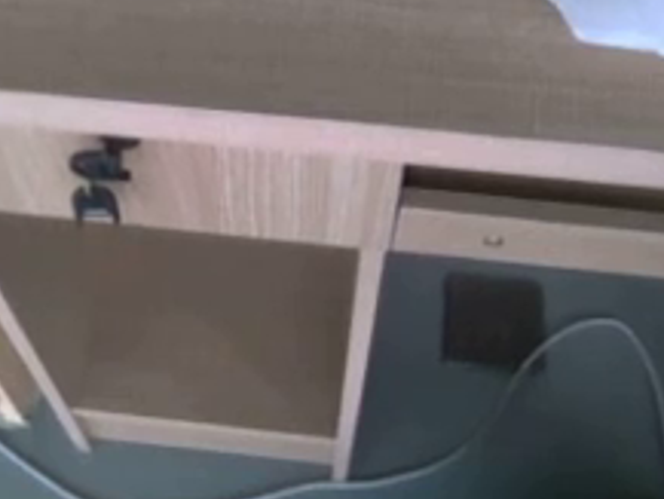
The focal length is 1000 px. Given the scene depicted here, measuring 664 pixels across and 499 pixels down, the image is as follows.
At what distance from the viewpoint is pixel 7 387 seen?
102.5cm

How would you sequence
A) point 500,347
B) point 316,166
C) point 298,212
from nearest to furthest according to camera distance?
point 316,166 < point 298,212 < point 500,347

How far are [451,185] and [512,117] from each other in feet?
0.339

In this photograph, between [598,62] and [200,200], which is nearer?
[598,62]

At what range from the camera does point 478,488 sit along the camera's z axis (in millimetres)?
1115

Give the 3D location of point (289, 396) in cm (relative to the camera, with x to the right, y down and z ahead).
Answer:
(-4.8, 14.6, 102.3)

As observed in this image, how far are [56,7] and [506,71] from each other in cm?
21.9

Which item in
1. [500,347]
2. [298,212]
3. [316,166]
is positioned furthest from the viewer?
[500,347]

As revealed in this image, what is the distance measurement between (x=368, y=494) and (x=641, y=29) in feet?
2.522

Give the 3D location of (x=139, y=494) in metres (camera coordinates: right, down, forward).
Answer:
(-0.210, 0.259, 1.090)

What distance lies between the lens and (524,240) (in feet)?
1.900

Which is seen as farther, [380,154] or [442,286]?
[442,286]

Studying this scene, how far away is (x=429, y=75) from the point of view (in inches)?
18.63

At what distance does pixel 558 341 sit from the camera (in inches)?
47.18

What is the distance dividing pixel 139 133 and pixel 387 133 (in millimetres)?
117

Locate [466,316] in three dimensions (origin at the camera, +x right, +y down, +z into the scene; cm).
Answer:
(15.0, 7.8, 120.3)

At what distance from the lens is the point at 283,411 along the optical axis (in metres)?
1.016

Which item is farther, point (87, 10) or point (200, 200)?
point (200, 200)

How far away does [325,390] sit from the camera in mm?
1027

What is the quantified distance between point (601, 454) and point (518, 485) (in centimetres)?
9.8

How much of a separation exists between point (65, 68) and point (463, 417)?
78.4 centimetres

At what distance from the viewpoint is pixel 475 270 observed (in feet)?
4.048

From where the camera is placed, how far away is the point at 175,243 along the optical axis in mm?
1081
